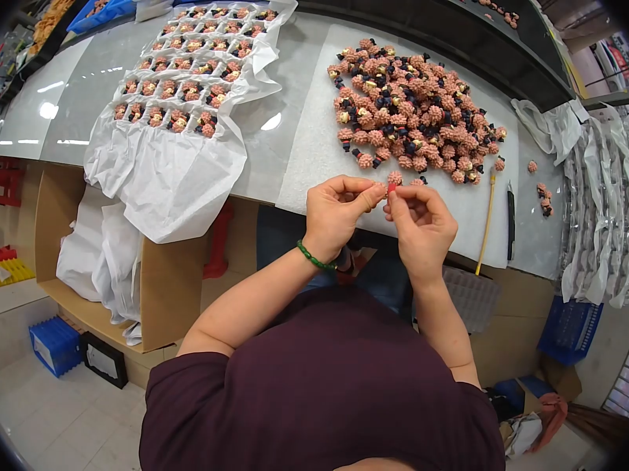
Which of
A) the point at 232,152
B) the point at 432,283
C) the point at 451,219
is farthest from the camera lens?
the point at 232,152

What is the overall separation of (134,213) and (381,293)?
47.3cm

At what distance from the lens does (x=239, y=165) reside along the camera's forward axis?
0.937 feet

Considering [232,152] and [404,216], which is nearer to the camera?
[404,216]

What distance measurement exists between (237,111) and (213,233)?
0.641 meters

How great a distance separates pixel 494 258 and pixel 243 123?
439mm

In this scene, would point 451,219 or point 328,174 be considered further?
point 328,174

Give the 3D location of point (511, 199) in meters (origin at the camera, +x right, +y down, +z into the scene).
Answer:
(0.341, -0.062, 0.312)

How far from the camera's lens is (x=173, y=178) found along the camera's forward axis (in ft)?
0.840

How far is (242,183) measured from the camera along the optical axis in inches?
12.13

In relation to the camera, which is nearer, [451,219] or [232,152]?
[451,219]

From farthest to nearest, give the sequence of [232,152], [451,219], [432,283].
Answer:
[232,152] → [432,283] → [451,219]

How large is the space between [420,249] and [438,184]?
0.479ft

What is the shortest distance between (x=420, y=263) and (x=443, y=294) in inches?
2.53

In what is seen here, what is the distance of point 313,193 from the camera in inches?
10.45

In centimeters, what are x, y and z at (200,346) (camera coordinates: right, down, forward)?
(-13.8, 13.5, 24.7)

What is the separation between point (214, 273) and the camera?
0.924 meters

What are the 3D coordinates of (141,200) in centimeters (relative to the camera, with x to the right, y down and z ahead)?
(-21.6, -4.3, 24.2)

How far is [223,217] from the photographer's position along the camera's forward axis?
2.888 ft

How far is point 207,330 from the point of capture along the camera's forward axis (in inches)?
10.44

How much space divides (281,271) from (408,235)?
140 mm

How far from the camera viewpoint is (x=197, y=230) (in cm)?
26.5

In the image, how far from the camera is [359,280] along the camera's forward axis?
53.9cm
